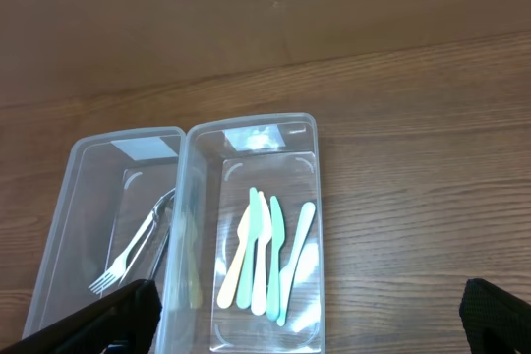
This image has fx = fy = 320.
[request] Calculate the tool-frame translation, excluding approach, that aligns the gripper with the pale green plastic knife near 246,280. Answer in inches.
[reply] left by 3.4 in, down by 10.0 in
